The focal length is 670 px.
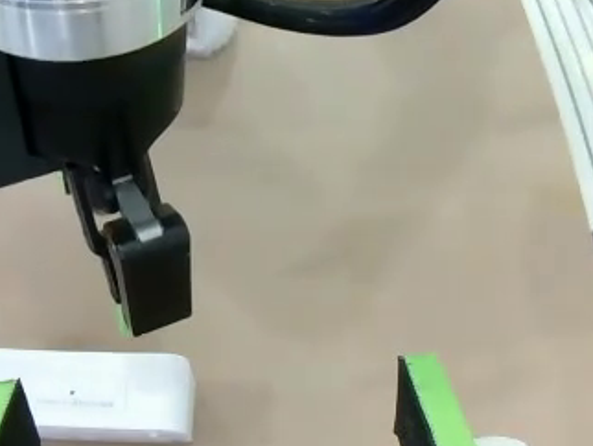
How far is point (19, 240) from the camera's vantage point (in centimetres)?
49.6

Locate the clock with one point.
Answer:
[85,397]

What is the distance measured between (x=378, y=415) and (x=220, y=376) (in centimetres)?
11.5

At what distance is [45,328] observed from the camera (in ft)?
1.53

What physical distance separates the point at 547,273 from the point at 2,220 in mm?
441

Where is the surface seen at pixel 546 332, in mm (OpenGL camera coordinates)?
(195, -85, -494)

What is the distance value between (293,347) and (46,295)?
0.19 m

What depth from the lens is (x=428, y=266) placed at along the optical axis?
0.51 metres

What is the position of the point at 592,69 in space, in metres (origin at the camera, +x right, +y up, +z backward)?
(0.389, 0.193, -0.802)

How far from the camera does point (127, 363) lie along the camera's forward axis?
38.8 centimetres

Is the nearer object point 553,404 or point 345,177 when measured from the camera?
point 553,404

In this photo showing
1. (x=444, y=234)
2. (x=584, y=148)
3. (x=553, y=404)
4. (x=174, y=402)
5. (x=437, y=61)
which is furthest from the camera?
(x=584, y=148)

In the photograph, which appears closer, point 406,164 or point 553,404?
point 553,404

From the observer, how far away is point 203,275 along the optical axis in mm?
496

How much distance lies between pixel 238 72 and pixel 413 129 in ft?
0.54

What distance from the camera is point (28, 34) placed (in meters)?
0.17

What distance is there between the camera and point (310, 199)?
0.53 metres

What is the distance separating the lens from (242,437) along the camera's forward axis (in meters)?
0.44
